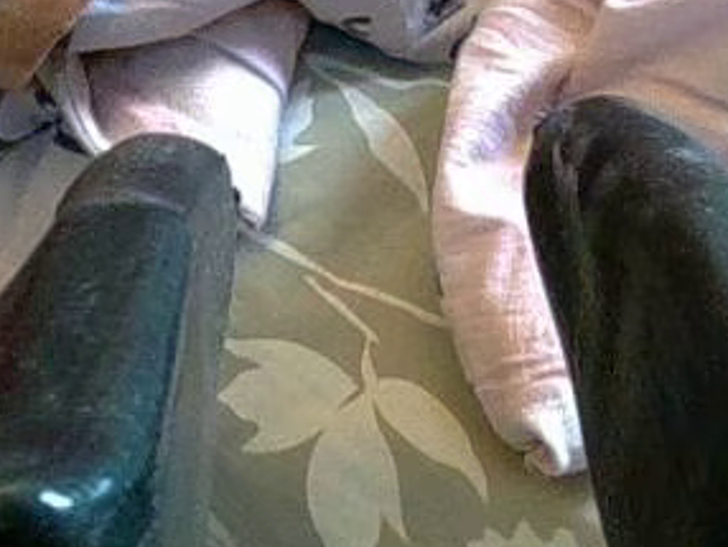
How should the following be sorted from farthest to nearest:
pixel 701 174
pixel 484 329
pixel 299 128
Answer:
pixel 299 128 → pixel 484 329 → pixel 701 174

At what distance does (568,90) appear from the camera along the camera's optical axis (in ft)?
0.849

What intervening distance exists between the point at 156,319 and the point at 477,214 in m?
0.183

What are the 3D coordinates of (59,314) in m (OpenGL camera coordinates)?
(-0.019, -0.003, -0.063)

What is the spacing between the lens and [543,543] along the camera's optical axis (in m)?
0.238

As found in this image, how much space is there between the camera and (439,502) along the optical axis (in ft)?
0.819

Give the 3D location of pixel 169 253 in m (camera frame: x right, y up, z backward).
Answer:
(-0.013, 0.001, -0.069)

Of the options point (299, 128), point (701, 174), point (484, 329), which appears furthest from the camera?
point (299, 128)

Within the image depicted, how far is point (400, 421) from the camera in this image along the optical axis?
0.257 metres

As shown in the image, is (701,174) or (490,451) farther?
(490,451)

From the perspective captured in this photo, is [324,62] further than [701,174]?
Yes

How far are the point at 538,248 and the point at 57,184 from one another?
0.220m

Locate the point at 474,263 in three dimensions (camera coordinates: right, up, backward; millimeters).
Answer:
(25, 2, -237)

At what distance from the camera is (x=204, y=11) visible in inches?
10.90

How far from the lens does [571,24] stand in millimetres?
264

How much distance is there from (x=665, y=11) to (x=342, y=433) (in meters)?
0.133

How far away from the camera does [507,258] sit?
23.5 cm

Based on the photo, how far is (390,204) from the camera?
27.5 cm

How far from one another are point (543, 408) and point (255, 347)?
92mm

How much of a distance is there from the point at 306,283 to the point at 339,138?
4.4cm

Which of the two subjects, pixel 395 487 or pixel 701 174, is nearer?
pixel 701 174

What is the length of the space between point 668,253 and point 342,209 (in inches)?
8.44

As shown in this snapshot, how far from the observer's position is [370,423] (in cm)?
26.1
